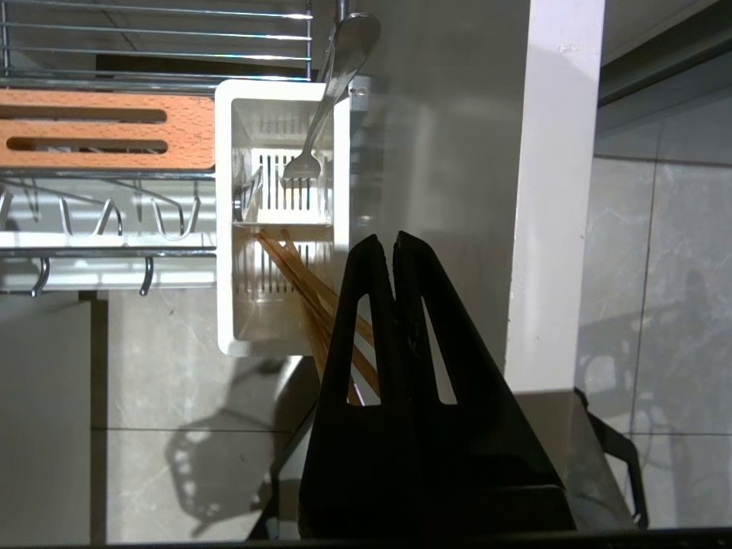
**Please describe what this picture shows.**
The picture shows a black gripper in front of a metal rack with a utensil holder attached, viewed against a grey surface and a tiled background.

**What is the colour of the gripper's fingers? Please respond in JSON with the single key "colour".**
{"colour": "black"}

**the floor tiles at 194,458 further than 1000 millimetres from cam
Answer yes or no.**
no

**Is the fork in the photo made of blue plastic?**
No, the fork is silver-coloured and appears to be metal.

